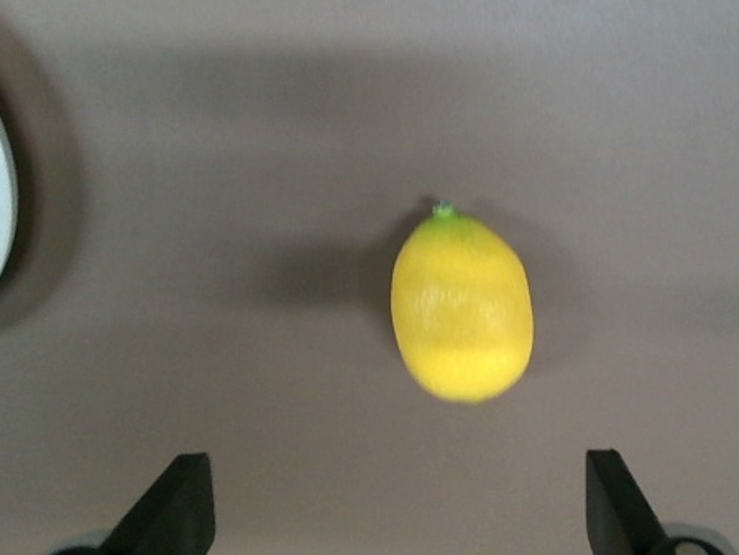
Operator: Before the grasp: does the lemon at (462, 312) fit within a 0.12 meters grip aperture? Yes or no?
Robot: yes
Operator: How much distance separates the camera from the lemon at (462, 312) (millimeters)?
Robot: 261 millimeters
